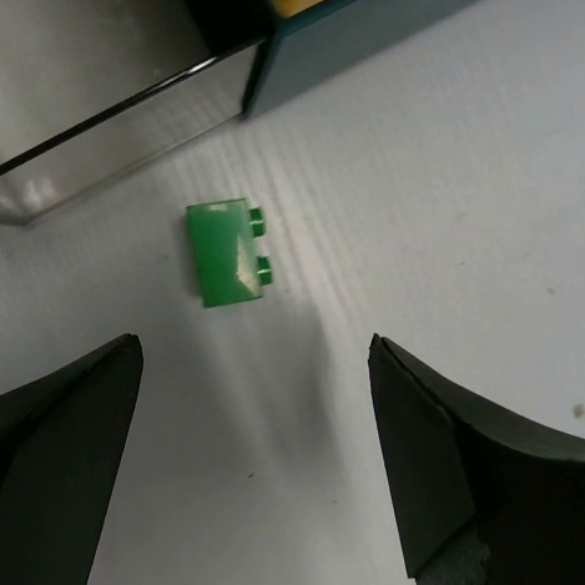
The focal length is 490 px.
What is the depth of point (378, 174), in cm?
18.7
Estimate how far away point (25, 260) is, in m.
0.17
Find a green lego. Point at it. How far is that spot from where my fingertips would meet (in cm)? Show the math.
Where the fingertips would meet: pixel (253, 347), depth ≈ 14.9 cm
Green lego: pixel (226, 228), depth ≈ 14.9 cm
Forward = object depth − fingertip depth = 14.9 − 14.9 = 0.0 cm
Right of the fingertips ≈ -0.8 cm
Down from the fingertips ≈ -3.6 cm
Total distance = √(forward² + right² + down²) = √(0.0² + (-0.8)² + (-3.6)²) = 3.7 cm
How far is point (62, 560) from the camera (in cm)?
9.7
